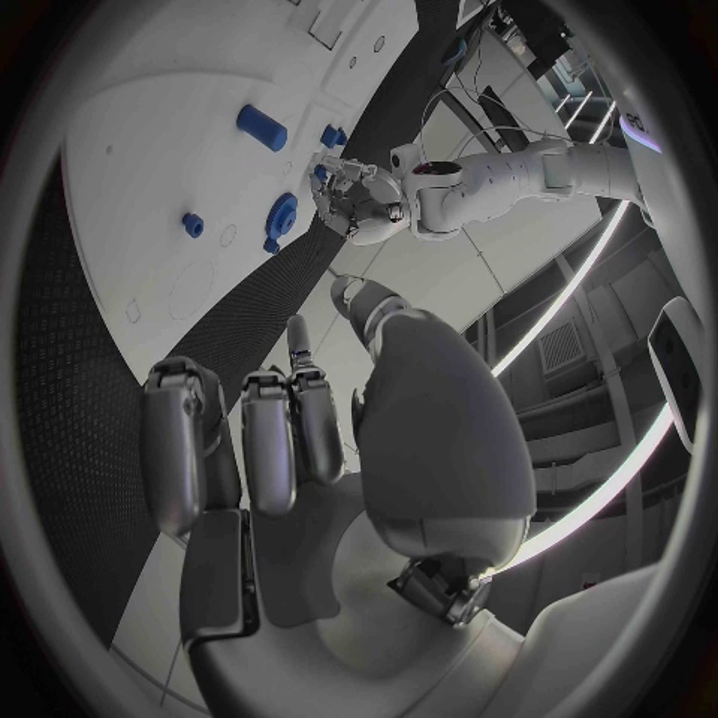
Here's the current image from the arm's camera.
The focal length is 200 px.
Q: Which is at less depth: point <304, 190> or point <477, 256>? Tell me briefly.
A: Of point <304, 190> and point <477, 256>, the shallower in depth is point <304, 190>.
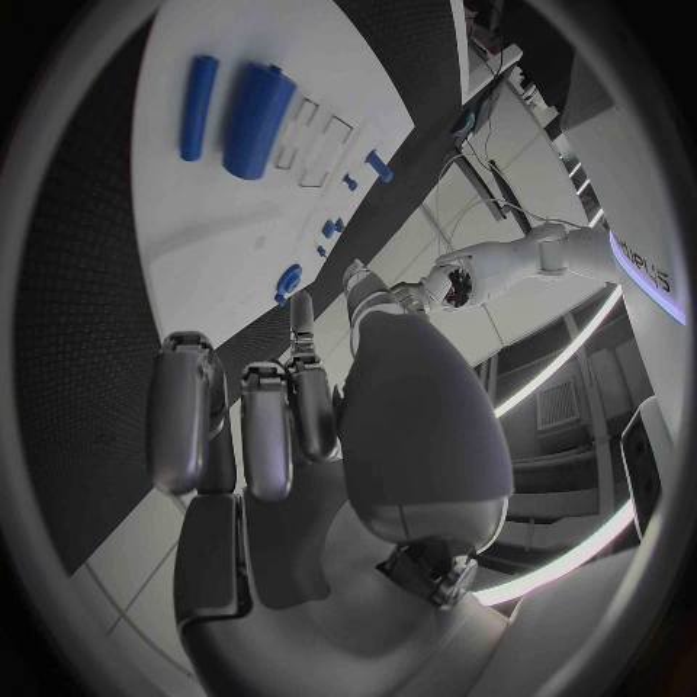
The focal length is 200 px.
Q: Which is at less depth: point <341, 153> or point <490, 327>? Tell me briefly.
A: Of point <341, 153> and point <490, 327>, the shallower in depth is point <341, 153>.
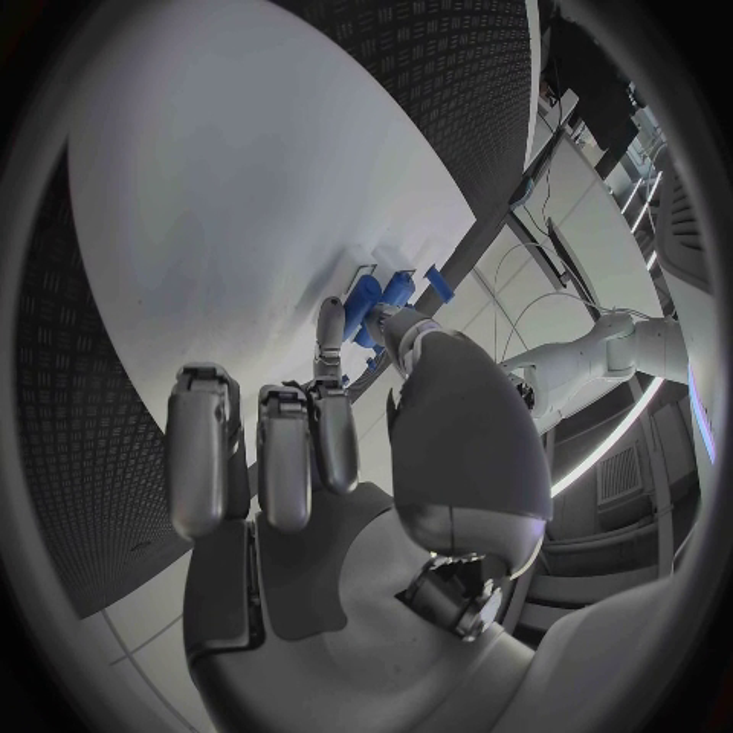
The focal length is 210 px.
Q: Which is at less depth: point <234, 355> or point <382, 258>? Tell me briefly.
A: Of point <234, 355> and point <382, 258>, the shallower in depth is point <234, 355>.
